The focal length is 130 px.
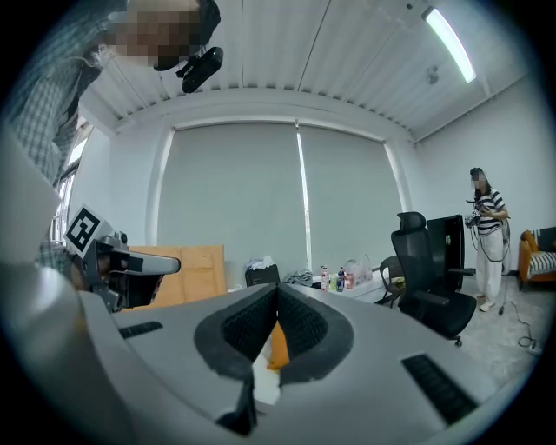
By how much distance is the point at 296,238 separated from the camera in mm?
1471

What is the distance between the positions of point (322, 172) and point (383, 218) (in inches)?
45.18

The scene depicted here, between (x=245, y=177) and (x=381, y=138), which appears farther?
(x=381, y=138)

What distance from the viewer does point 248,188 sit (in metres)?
1.41

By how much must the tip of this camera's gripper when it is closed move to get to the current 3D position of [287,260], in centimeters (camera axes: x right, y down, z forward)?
(13.8, 38.5, 133.0)

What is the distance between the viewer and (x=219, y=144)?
140.1 centimetres

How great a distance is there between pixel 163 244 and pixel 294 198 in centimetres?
155.4

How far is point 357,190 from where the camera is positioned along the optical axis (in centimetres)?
160.7

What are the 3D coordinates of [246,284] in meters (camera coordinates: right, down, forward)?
(-0.321, 0.678, 1.309)

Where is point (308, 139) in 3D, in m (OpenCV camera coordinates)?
(0.442, -1.111, 1.593)

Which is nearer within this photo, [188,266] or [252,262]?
[188,266]

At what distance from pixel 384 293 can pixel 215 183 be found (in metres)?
2.44

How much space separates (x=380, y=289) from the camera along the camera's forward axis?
4.150ft

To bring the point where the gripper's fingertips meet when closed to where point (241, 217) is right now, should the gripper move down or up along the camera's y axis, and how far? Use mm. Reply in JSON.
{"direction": "up", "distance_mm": 91}

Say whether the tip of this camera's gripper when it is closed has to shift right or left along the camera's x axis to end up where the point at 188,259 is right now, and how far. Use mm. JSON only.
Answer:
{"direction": "left", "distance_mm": 764}

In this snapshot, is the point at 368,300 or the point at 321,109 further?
the point at 321,109

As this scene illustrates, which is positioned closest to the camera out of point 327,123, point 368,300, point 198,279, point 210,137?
point 198,279

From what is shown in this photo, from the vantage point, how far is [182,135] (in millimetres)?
1347

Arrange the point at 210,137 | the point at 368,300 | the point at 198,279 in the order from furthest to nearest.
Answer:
1. the point at 210,137
2. the point at 368,300
3. the point at 198,279

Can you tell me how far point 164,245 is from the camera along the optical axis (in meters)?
1.17

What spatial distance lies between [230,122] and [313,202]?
148.9 cm

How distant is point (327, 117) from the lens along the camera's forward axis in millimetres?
1511

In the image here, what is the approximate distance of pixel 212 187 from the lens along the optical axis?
134.1 cm

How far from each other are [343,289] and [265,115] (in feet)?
7.54

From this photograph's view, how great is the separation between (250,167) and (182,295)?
58.48 inches

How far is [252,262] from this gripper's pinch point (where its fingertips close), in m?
1.26

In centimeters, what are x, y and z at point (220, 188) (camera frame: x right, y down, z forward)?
(-61.4, -36.3, 135.5)
